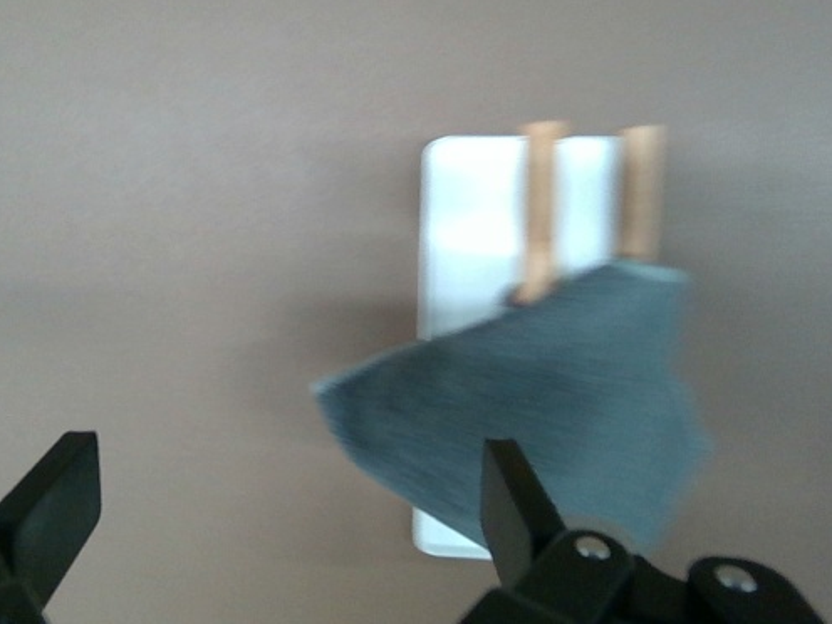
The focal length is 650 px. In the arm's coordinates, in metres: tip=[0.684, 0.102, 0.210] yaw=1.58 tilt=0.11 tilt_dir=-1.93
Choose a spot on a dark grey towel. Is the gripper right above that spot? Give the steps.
Dark grey towel: at (566, 376)
Spot straight below the gripper: (354, 317)
Gap right in the picture ≈ 0.089 m
Gap up in the picture ≈ 0.000 m
Picture right, in the arm's axes = (cos(yaw), sin(yaw)) = (cos(1.58), sin(1.58)) = (-0.009, 1.000)
Picture up, in the arm's axes = (-sin(yaw), cos(yaw)) = (-1.000, -0.009)
Move = gap right · picture right + gap up · picture up = 0.089 · (-0.009, 1.000) + 0.000 · (-1.000, -0.009) = (-0.001, 0.089) m
Target = tip + move = (0.684, 0.102) + (-0.001, 0.089) = (0.683, 0.191) m
Distance to move = √((-0.001)² + 0.089²) = 0.089 m
Lined up (within 0.02 m)? 0.089 ≥ 0.02, so no
